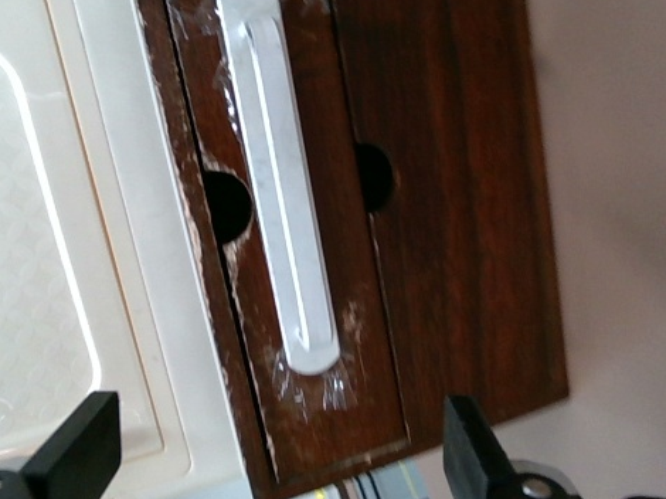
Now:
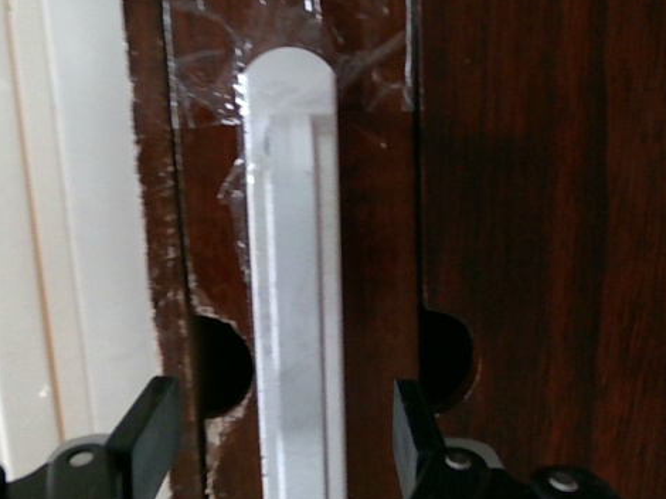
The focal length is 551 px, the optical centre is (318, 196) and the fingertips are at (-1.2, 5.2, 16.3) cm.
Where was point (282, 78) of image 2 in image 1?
out of view
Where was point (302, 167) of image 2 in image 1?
[270, 48]
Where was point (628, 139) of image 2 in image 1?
[463, 17]
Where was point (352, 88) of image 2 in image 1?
[289, 1]
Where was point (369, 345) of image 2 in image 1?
[325, 174]
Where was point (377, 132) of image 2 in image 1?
[309, 29]
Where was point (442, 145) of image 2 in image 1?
[352, 33]
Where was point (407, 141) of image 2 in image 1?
[329, 32]
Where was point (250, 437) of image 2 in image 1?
[257, 250]
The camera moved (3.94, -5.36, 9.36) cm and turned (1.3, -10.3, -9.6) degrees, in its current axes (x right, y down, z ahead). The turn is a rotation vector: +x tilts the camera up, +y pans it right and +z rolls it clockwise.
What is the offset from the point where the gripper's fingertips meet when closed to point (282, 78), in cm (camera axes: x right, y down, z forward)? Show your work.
Match in image 1: out of view, so can't triangulate
Estimated depth ≈ 17.4 cm
Right of the camera = (x - centre x) · depth / focal length = (282 - 318) · 17.4 / 551 = -1.1 cm
Down from the camera = (y - centre y) · depth / focal length = (78 - 196) · 17.4 / 551 = -3.7 cm
From the fingertips = (right, down, depth) - fingertips = (-1.1, -3.7, 17.4) - (-1.2, 5.2, 16.3) = (0.1, -8.9, 1.1) cm
Between the fingers? no
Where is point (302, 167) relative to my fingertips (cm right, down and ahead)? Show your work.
Match in image 1: (270, 48)
Lens distortion: small
Without the rotation = (270, 48) rotated by (-1.3, 10.3, 9.6) degrees = (393, 63)
Parallax in y = 63 - 167 = -104 px
Pixels from centre = 63 - 196 = -133 px
Depth = (focal length · move down - pixels from centre · move ahead) / parallax = (551 · (-5.36) - (-133) · 9.36) / (-104) = (-2953.36 - (-1244.88)) / (-104) = -1708.48 / (-104) = 16.4 cm
Right of the camera = (x - centre x) · depth / focal length = (302 - 318) · 16.4 / 551 = -0.5 cm
Down from the camera = (y - centre y) · depth / focal length = (167 - 196) · 16.4 / 551 = -0.9 cm
From the fingertips = (right, down, depth) - fingertips = (-0.5, -0.9, 16.4) - (-1.2, 5.2, 16.3) = (0.7, -6.1, 0.1) cm
Between the fingers? no
